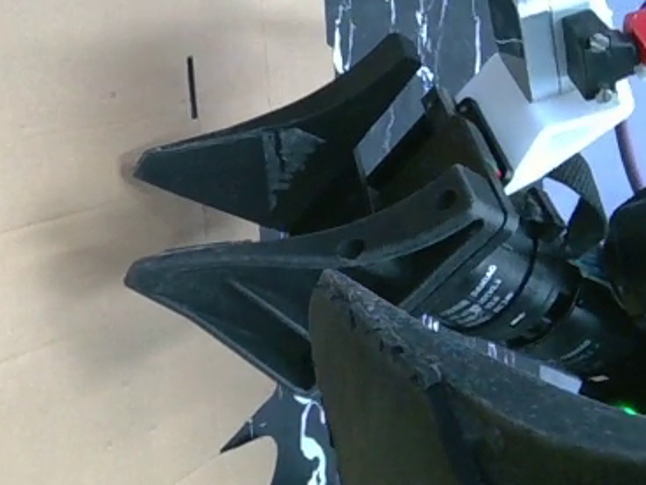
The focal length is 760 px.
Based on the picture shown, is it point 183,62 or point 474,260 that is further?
point 183,62

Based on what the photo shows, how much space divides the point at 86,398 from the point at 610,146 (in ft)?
1.93

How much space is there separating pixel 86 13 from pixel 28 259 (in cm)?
10.5

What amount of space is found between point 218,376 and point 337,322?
0.27 m

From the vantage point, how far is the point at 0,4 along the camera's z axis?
262 millimetres

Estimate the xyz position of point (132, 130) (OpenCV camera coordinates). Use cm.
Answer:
(-8.3, -4.9, 32.5)

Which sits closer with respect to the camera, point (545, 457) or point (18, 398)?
point (545, 457)

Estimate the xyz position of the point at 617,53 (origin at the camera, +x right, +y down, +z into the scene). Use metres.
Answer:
(0.085, -0.057, 0.248)

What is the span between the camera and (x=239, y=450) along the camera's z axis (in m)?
0.41

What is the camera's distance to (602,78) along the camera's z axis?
0.828 feet

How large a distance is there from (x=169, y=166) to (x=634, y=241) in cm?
17.4

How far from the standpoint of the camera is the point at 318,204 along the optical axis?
340 mm

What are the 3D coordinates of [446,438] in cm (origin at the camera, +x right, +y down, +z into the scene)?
(1.3, 2.1, 8.9)

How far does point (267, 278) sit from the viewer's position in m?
0.27

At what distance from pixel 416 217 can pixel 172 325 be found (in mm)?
152

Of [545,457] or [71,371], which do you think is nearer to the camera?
[545,457]

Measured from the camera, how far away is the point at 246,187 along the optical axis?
0.33 m

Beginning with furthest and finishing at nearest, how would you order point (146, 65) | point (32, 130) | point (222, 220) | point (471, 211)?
point (222, 220)
point (146, 65)
point (32, 130)
point (471, 211)

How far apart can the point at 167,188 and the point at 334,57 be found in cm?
17.4

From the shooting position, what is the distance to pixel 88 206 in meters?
0.31

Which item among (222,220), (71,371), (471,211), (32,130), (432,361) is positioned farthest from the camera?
(222,220)

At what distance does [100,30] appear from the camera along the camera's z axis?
30.5 cm

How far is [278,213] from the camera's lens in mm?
341
